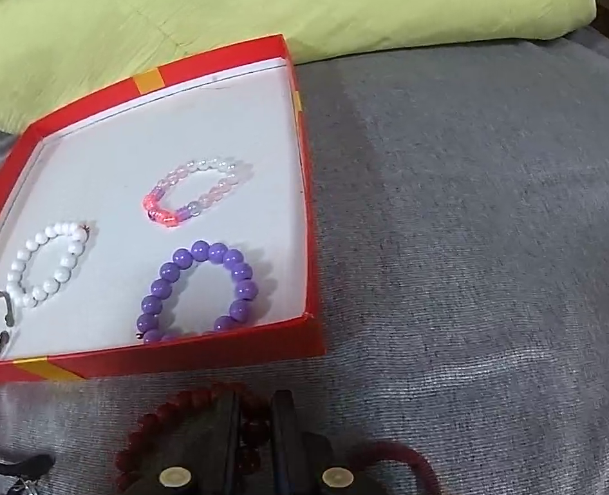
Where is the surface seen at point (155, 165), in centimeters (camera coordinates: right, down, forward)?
(-9.9, -5.7, 25.1)

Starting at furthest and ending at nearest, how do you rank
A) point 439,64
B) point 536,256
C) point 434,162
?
1. point 439,64
2. point 434,162
3. point 536,256

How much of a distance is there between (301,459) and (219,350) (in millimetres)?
70

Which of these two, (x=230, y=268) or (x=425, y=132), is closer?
(x=230, y=268)

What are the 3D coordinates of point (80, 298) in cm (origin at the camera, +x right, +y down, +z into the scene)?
(-12.2, 2.6, 19.2)

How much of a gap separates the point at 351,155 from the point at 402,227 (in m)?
0.063

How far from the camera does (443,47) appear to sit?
12.48 inches

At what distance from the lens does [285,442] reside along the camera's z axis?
8.7cm

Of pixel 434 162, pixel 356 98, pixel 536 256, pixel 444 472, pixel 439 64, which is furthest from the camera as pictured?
pixel 439 64

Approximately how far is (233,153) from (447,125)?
0.139 m

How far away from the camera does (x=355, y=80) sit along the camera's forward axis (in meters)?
0.289

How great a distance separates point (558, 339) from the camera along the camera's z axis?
0.454 feet

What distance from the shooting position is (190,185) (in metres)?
0.227

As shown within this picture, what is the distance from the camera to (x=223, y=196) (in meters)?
0.215

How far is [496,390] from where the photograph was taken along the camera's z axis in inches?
5.15

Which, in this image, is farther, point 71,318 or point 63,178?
point 63,178

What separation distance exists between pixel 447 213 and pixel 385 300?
61mm

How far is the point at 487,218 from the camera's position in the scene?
0.185 metres

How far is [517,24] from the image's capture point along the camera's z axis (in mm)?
287

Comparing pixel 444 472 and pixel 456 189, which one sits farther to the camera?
pixel 456 189

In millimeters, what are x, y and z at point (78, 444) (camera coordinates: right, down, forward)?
(-100, 87, 140)

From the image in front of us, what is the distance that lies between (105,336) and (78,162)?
0.187 metres

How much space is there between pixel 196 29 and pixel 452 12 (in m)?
0.226
